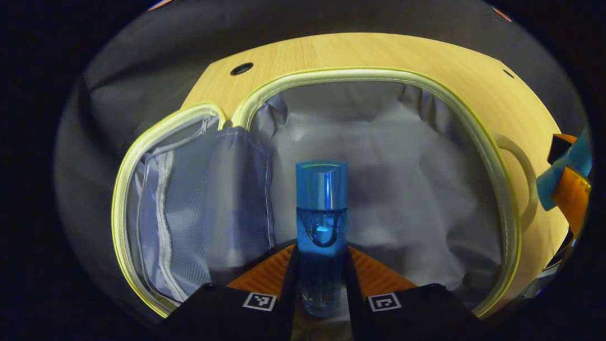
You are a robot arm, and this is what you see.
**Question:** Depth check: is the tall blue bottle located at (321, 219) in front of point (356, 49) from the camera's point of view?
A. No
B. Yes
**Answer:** B

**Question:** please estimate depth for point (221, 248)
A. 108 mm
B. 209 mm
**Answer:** A

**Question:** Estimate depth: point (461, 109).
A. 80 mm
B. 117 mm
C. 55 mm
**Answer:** B

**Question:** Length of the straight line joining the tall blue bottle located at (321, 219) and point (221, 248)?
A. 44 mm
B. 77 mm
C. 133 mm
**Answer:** B

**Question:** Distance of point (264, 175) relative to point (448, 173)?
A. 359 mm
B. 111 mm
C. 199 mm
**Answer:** C

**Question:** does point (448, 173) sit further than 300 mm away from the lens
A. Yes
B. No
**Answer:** B

